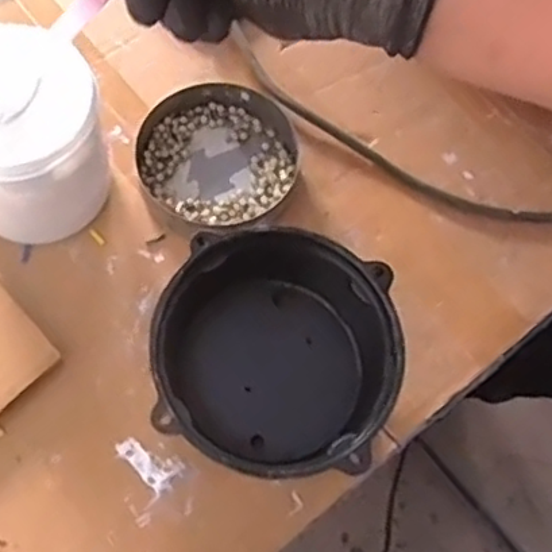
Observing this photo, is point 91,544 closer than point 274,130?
Yes

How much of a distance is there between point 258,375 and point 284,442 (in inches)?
1.53

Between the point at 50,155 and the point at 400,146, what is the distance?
0.820 feet

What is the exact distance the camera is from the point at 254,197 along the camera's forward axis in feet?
1.686

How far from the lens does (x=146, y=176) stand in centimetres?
51.7

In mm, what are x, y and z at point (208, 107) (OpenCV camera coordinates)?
(-47, -118, 539)

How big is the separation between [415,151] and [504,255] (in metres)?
0.093

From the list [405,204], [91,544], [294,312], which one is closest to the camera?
[91,544]

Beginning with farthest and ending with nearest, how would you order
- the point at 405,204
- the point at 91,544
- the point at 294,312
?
the point at 405,204 → the point at 294,312 → the point at 91,544

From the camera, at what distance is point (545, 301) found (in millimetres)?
512

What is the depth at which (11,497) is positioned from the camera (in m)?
0.440

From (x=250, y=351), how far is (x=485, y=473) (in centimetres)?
64.9

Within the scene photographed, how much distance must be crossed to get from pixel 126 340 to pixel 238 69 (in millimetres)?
213

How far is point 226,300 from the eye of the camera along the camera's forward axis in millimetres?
473

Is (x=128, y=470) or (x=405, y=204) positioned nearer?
(x=128, y=470)

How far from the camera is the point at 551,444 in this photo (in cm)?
103.1

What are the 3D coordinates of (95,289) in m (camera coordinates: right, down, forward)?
(-0.114, 0.008, 0.493)

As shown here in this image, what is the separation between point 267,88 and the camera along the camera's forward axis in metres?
0.554

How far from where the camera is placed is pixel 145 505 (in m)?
0.446

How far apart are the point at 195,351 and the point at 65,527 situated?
0.384 ft

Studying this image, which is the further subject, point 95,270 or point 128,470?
point 95,270

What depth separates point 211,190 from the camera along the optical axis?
0.518 metres

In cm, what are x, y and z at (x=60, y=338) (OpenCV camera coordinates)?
(-13.1, 3.7, 47.7)
